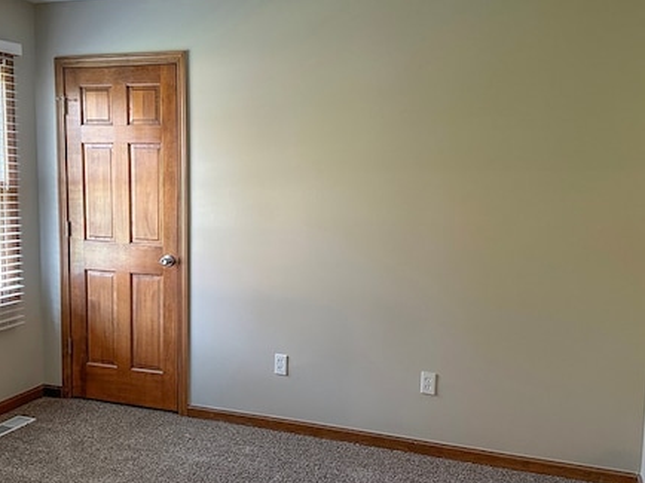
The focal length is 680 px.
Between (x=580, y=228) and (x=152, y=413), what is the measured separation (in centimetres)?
252

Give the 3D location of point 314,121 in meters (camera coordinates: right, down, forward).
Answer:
(-0.04, -0.62, 3.51)

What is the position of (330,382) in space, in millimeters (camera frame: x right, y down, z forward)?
(41, 755, 3630)

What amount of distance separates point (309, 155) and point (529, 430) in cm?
174

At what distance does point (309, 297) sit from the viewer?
361 cm

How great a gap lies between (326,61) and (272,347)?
1543 millimetres

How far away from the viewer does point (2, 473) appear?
10.1 ft

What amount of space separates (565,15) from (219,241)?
2.04 m

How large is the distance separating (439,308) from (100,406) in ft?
6.93

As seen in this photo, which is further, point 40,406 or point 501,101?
point 40,406

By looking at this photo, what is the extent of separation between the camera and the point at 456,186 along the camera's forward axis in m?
3.31

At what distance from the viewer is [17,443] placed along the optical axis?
3.41m

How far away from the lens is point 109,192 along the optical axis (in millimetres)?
3917

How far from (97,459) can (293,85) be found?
6.99ft

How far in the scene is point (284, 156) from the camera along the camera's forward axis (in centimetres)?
358

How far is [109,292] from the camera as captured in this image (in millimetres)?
3997

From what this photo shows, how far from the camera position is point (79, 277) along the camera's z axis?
4.03 metres

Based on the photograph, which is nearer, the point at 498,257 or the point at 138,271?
the point at 498,257

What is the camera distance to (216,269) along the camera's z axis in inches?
148

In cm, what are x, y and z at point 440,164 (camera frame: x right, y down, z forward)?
(57, -37, 333)
